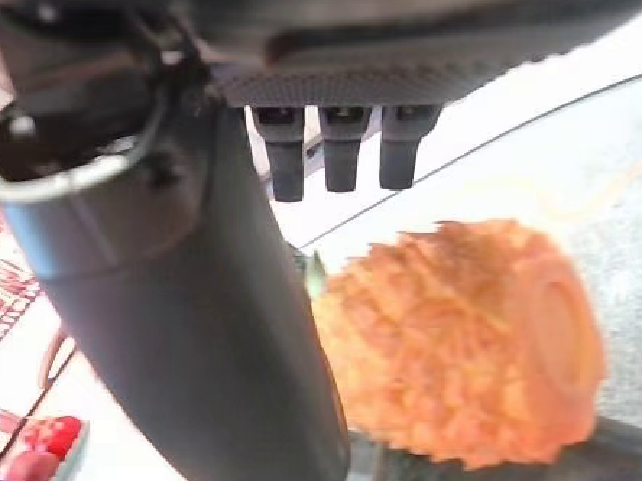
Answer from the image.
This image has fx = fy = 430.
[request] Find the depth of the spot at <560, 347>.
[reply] 11.9 centimeters
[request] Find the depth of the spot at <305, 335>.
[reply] 7.1 centimeters
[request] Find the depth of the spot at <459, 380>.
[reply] 11.5 centimeters
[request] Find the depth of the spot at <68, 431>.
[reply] 59.9 centimeters
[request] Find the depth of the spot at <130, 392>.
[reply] 5.7 centimeters
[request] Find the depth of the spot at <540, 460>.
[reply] 12.4 centimeters
